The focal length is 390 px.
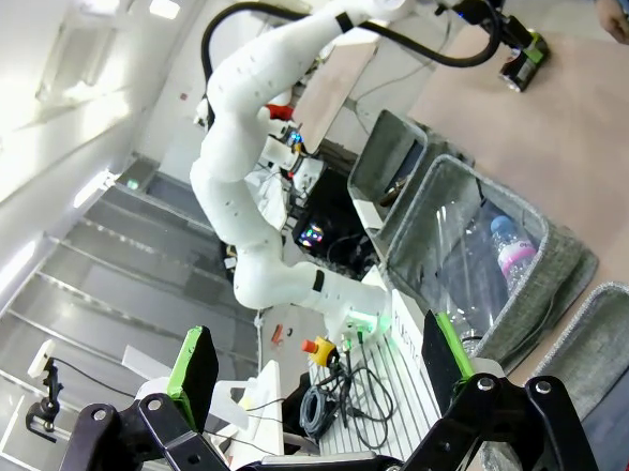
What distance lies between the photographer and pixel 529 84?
1.982ft

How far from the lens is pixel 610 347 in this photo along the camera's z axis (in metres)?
0.286

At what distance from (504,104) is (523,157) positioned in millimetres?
160

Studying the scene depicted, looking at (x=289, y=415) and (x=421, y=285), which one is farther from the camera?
(x=289, y=415)

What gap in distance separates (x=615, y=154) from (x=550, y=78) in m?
0.249

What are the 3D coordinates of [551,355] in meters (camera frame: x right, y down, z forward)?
(0.210, 0.105, 0.290)

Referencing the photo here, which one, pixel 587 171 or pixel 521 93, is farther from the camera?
pixel 521 93

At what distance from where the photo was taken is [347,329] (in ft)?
3.116

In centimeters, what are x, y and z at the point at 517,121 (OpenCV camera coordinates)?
(36.3, -20.4, 61.6)

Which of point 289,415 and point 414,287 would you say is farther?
point 289,415

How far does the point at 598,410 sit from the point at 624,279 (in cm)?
13.5

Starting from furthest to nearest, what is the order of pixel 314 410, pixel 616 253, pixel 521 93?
pixel 314 410 → pixel 521 93 → pixel 616 253

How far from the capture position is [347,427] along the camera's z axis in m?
0.856

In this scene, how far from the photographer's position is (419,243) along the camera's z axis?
62.7 cm

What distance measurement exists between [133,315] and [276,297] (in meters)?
3.136

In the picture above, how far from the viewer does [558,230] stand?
34.9 cm

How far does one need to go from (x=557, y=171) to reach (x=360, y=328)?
0.608 metres

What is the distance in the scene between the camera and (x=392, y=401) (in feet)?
2.486

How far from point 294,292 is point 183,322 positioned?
10.435ft

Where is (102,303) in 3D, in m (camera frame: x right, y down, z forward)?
(-2.035, 0.652, 3.343)

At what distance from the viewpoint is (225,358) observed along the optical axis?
11.858ft

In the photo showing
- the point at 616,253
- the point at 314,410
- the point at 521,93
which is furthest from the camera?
the point at 314,410

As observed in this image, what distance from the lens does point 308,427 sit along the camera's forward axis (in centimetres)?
94.6
